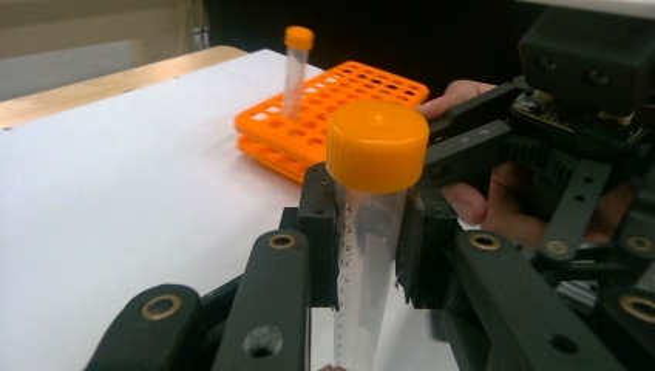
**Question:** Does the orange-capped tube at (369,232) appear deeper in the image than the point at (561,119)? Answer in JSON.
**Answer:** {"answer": false}

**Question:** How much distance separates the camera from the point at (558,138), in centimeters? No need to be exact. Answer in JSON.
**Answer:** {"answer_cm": 13}

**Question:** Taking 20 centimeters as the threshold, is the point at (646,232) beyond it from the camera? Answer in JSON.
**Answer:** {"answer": false}

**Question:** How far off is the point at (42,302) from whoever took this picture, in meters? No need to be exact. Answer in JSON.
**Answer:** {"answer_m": 0.20}

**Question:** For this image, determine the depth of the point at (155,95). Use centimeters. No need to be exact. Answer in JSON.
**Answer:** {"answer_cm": 42}

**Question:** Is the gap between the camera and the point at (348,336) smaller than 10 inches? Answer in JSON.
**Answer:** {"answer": true}

